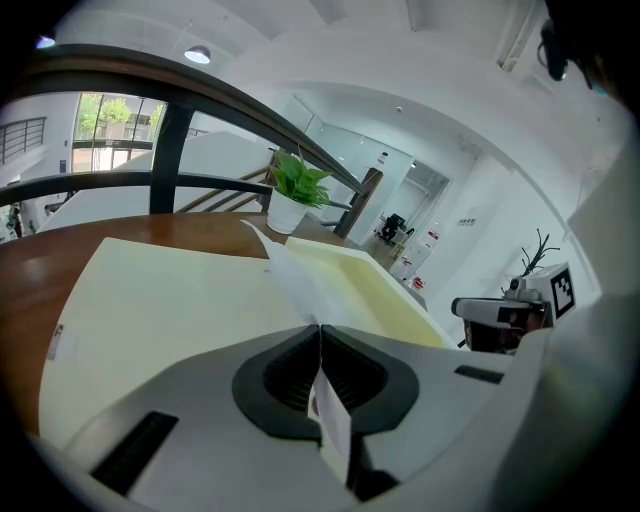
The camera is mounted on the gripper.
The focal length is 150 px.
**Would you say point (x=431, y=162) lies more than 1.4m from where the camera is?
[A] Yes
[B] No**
A

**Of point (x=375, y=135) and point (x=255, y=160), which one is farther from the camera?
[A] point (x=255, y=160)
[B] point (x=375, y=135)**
B

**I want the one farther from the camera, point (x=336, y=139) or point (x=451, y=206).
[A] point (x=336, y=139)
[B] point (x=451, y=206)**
A

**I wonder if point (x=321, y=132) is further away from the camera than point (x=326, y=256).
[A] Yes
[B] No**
A

